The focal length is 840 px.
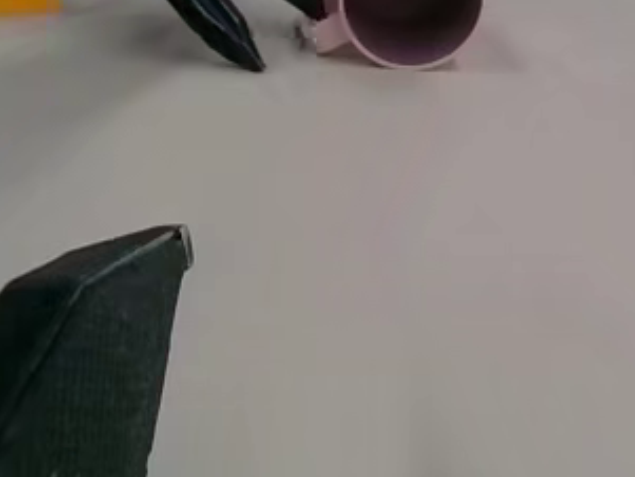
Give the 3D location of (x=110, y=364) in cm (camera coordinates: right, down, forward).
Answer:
(-1.9, 1.2, 8.2)

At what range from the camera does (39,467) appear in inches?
2.67

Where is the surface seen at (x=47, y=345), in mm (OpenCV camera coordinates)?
(-22, 9, 71)

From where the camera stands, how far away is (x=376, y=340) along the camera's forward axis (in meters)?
0.259

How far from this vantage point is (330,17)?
47.2cm

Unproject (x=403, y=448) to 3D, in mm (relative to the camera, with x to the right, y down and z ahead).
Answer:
(23, 55, 219)

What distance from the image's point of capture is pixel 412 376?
24.4 cm

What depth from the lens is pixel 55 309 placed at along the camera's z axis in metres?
0.075

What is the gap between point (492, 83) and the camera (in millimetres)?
467

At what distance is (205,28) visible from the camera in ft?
1.457

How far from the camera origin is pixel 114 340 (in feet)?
0.272

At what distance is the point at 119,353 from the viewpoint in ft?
0.275
